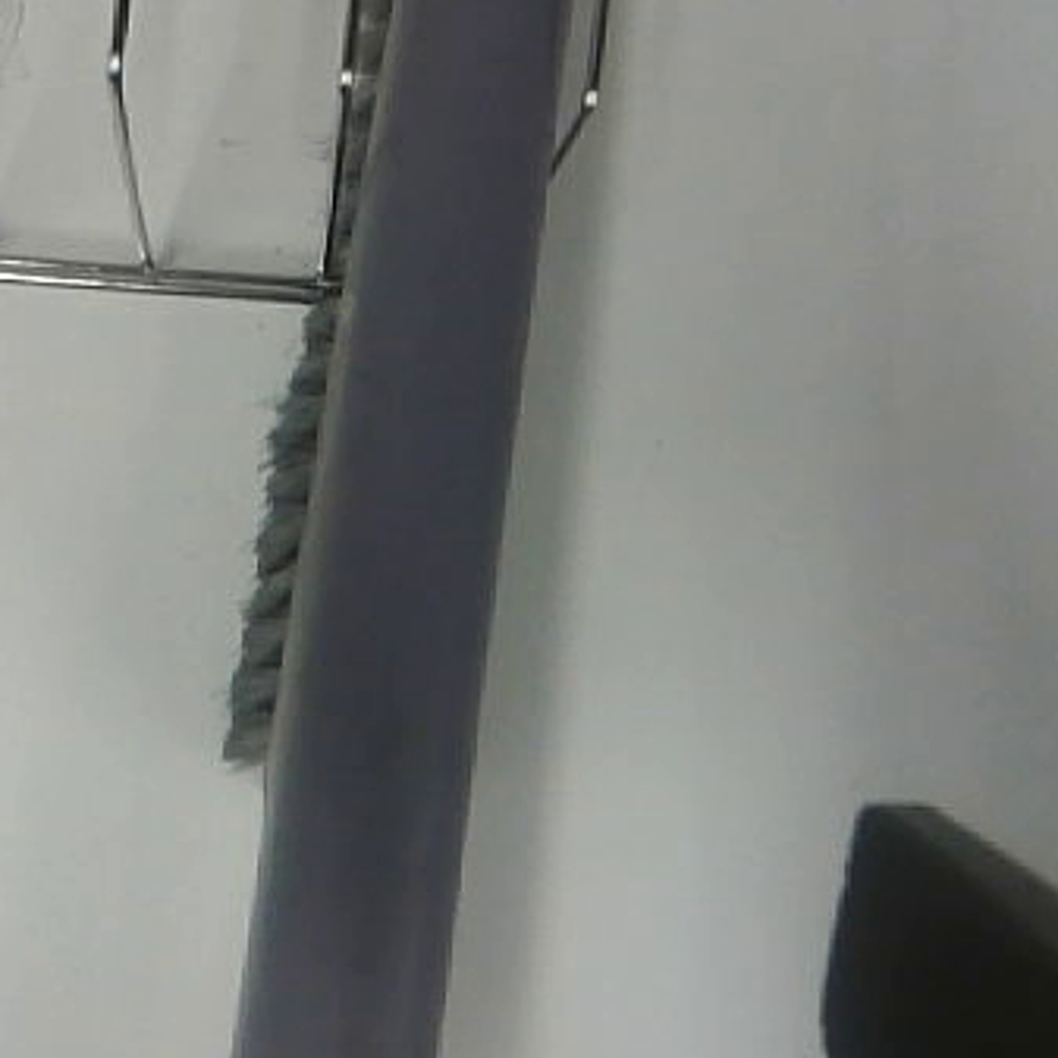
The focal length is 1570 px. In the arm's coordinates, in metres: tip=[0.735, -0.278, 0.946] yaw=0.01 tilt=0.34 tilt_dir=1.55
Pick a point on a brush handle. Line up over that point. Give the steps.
Brush handle: pixel (372, 755)
Where the gripper would land: (296, 689)
Gap right in the picture: about 0.011 m
Gap up in the picture: about -0.009 m
Picture right, in the arm's axes = (cos(yaw), sin(yaw)) = (cos(0.01), sin(0.01)) = (1.000, 0.010)
Picture up, in the arm's axes = (-sin(yaw), cos(yaw)) = (-0.010, 1.000)
Move = gap right * picture right + gap up * picture up = 0.011 * (1.000, 0.010) + (-0.009) * (-0.010, 1.000) = (0.011, -0.009) m
New position = tip + move = (0.735, -0.278) + (0.011, -0.009) = (0.746, -0.287) m
Length of the move = sqrt(0.011^2 + (-0.009)^2) = 0.014 m
Lined up before moving (within 0.02 m)? 0.014 < 0.02, so yes
